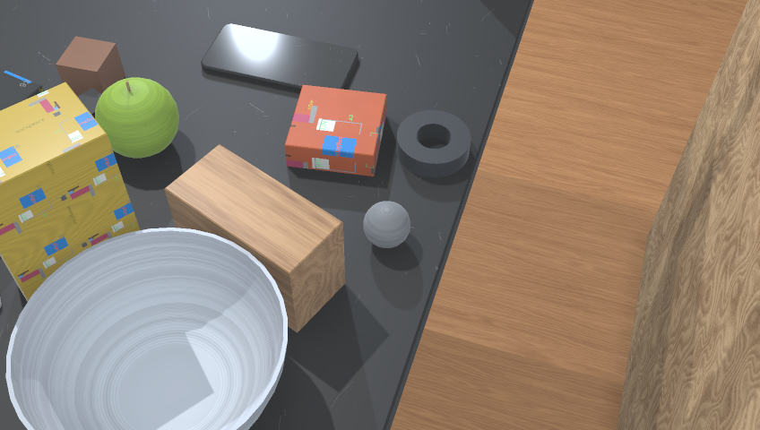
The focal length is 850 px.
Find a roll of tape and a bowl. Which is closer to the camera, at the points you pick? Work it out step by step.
Roll of tape: pixel (428, 157), depth ≈ 76.3 cm
Bowl: pixel (150, 338), depth ≈ 65.9 cm
Compare the depths: 65.9 < 76.3
Closer: bowl
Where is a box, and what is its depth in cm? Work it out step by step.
Location: (336, 130)
Edge pixels: (290, 124), (381, 135)
Size in the image = √((381 - 290)² + (135 - 124)²) = 92 px
True size ≈ 8.4 cm
Depth = focal length × true size / size in the image = 850 × 8.4 / 92 = 77.6 cm
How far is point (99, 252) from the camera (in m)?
0.627
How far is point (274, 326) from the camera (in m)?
0.615
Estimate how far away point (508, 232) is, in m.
1.729
